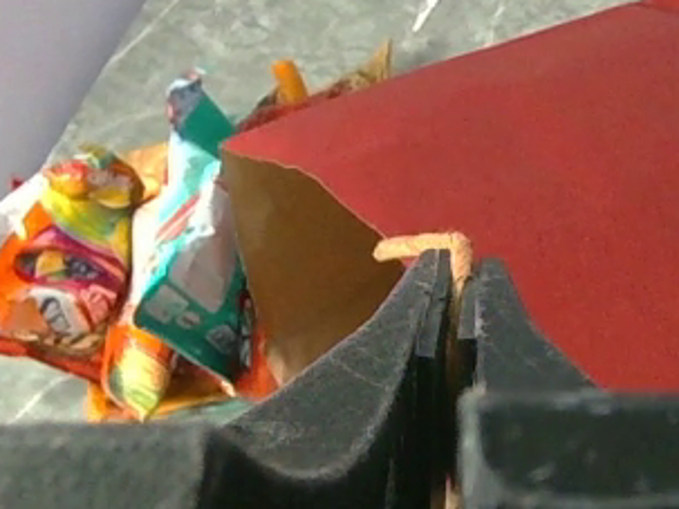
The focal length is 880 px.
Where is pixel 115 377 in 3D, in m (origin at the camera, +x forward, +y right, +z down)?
(0.579, -0.133, 0.073)

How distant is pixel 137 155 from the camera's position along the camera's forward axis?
2.367 ft

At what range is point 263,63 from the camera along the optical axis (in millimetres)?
686

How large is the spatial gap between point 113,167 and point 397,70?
196mm

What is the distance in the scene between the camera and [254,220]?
0.332 m

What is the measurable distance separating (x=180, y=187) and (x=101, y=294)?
13.0cm

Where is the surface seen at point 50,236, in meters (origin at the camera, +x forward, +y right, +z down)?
(0.571, -0.171, -0.013)

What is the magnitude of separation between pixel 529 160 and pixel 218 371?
0.284 meters

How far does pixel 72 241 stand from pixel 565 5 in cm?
34.1

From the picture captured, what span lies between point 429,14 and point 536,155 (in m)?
0.321

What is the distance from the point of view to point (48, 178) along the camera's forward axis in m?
0.566

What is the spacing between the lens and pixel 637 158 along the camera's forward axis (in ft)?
1.030

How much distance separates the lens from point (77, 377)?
71.8 centimetres

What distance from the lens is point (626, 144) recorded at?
32.0cm

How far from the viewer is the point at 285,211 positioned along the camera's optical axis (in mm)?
326

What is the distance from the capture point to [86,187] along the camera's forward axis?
0.569m

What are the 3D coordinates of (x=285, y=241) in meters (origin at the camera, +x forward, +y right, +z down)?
(0.337, -0.019, -0.006)
